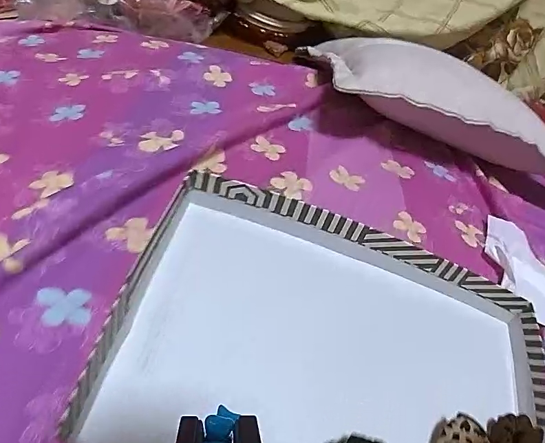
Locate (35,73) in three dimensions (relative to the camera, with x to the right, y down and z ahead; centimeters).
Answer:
(-29.4, -21.1, 46.9)

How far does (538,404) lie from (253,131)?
1.258 ft

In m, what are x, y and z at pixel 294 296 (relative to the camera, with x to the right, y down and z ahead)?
(0.017, 0.056, 0.312)

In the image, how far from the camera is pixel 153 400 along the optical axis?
225mm

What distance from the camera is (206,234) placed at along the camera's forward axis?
332mm

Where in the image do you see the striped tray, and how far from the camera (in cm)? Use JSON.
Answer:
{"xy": [400, 247], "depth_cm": 34.2}

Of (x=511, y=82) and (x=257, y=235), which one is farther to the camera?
(x=511, y=82)

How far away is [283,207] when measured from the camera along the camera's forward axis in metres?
0.341

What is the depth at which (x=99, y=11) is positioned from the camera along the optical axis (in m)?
0.677

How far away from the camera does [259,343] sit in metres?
0.274

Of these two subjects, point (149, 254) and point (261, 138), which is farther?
point (261, 138)

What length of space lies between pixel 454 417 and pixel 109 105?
0.460 meters

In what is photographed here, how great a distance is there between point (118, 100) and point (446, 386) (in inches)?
17.60

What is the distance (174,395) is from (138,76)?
42.7 cm

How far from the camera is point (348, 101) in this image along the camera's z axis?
590 mm

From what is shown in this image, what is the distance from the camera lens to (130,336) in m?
0.252

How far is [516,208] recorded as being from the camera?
1.729ft

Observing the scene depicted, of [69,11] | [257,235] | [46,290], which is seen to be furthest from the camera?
[69,11]
